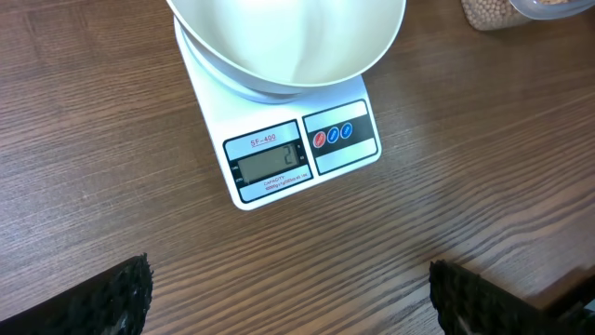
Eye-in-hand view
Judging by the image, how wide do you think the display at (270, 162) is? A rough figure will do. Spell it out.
Two centimetres.
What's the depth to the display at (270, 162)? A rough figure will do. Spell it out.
Twenty-six centimetres.
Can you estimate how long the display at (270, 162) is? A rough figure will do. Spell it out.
Five centimetres.
